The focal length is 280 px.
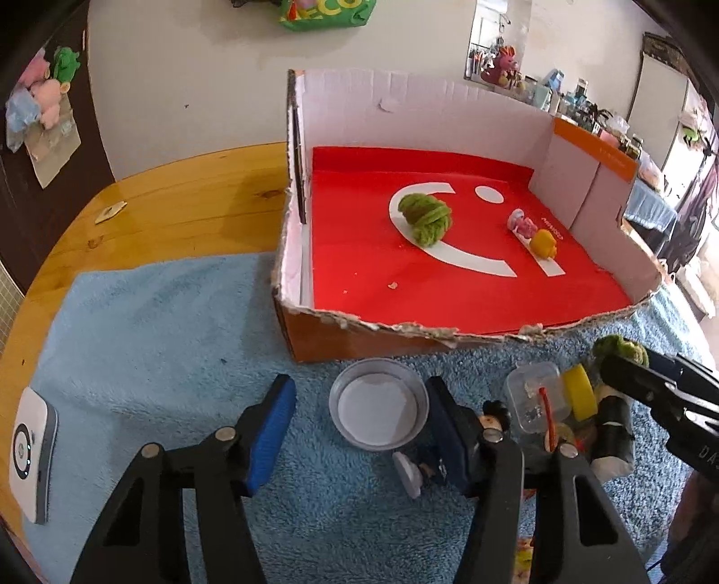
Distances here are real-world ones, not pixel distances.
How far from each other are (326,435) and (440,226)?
0.145 metres

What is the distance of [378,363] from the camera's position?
12.6cm

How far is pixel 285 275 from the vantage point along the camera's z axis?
0.098 meters

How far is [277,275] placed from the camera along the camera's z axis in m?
0.094

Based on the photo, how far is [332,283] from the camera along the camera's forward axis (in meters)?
0.153

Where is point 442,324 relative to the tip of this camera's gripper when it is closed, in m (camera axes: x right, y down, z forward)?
(0.042, -0.028, 0.007)

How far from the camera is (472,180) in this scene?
26.0 centimetres

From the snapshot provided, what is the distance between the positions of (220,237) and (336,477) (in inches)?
7.41

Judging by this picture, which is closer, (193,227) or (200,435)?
(200,435)

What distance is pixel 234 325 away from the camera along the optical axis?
5.50 inches

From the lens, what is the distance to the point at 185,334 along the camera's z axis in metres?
0.134

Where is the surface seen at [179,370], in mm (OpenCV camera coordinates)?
(-96, 31, 120)

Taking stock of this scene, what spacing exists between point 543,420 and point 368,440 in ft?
0.279

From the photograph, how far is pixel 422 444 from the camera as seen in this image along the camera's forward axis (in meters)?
0.107

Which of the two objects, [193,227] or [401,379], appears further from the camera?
[193,227]

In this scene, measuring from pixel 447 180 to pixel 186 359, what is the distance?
0.912ft

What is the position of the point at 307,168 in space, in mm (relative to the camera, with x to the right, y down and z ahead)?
(-51, -138, 237)

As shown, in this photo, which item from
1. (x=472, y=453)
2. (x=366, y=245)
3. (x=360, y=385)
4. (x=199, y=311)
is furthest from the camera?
(x=366, y=245)

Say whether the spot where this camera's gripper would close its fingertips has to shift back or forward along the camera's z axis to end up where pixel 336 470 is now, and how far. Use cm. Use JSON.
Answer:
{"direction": "back", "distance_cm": 3.0}

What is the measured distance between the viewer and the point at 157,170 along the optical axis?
0.301m

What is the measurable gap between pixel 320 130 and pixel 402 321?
196 mm

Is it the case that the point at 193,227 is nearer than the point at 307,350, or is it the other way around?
the point at 307,350

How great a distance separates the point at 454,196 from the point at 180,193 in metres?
0.296

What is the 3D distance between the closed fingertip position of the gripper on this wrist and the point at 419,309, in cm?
4.9

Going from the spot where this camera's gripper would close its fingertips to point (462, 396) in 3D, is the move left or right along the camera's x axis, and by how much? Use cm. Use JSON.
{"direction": "right", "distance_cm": 5.0}

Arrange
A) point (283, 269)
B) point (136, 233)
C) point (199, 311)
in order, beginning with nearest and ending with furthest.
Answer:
point (283, 269) < point (199, 311) < point (136, 233)

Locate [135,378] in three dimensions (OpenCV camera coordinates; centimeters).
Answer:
(-12.6, 3.8, 11.3)
